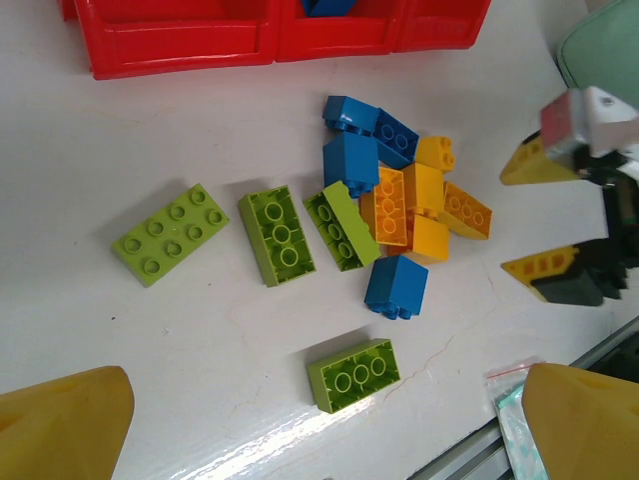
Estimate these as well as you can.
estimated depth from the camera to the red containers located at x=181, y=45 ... 23.5 centimeters.
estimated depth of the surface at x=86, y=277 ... 22.2 centimeters.
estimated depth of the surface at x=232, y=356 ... 25.5 centimeters.
